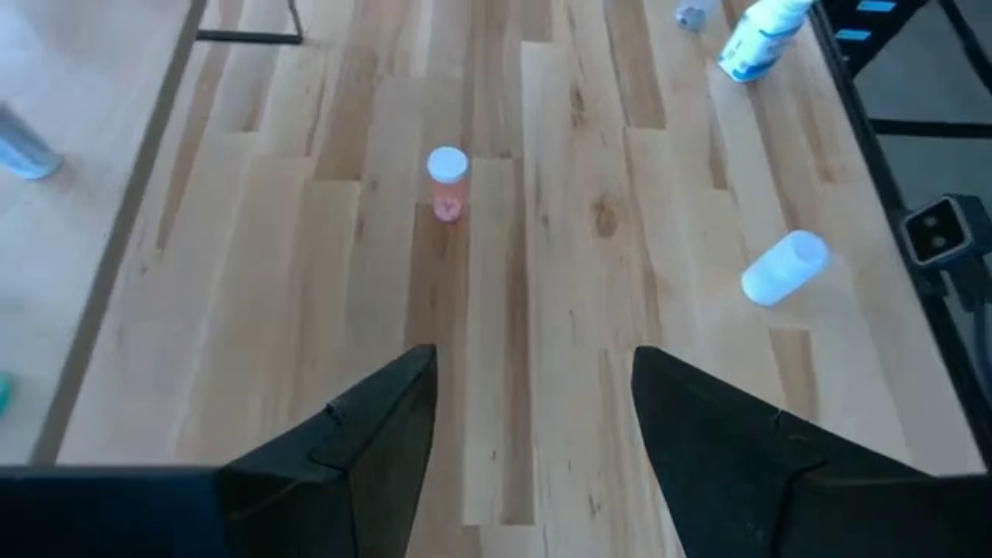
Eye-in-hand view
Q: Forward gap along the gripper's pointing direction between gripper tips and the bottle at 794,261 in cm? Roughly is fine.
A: 23 cm
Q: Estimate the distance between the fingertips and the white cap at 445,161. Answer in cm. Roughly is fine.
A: 26 cm
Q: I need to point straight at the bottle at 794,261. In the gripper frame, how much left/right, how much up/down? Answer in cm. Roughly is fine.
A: right by 19 cm, down by 5 cm
